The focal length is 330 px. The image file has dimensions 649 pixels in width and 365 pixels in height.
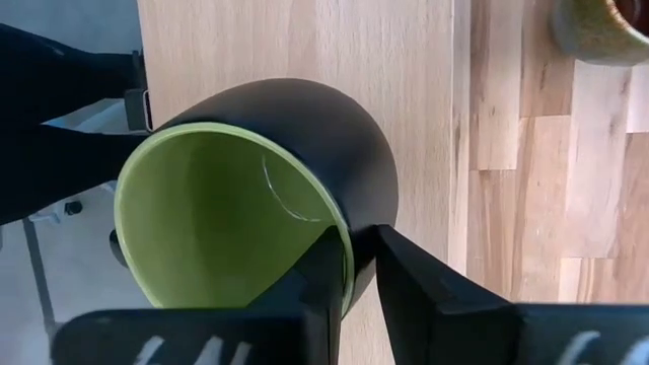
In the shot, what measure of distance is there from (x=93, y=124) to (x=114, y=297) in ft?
2.492

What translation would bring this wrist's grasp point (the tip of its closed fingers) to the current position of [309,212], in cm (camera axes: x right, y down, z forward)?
(-2.1, -0.4, 5.1)

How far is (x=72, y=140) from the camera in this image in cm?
75.0

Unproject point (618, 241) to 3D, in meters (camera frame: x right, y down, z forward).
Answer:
(0.274, 0.056, 0.311)

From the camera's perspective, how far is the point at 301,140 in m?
0.090

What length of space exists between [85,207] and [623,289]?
5.551ft

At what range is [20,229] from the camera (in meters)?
1.481

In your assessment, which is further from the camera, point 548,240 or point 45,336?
point 45,336

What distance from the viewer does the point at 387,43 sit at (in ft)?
0.624

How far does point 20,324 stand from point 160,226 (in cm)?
215.9

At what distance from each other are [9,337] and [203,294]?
2254 millimetres

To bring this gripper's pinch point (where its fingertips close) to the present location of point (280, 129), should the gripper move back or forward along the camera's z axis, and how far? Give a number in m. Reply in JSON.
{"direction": "back", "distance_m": 0.020}

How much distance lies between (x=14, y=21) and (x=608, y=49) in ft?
5.848

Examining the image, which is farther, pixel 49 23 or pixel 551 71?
pixel 49 23

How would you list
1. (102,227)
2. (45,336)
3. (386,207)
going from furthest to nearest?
1. (45,336)
2. (102,227)
3. (386,207)

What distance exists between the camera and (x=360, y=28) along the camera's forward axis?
192 mm

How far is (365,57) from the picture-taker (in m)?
0.194

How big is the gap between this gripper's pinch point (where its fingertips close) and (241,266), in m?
0.068

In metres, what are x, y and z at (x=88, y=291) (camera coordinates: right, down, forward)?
(-1.084, 0.484, 1.458)

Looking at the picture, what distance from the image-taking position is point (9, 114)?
1.954 ft

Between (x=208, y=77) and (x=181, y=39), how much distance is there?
0.032 metres

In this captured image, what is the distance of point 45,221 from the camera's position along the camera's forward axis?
4.725ft

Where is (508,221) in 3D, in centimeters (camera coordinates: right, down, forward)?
(17.9, 3.9, 33.0)

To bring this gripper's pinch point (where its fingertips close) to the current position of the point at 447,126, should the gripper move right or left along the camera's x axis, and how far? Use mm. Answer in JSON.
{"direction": "right", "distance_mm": 57}

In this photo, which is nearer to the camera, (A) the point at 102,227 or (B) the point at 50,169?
(B) the point at 50,169

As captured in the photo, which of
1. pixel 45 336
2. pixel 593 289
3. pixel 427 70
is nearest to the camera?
pixel 427 70

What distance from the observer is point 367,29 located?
0.627 ft
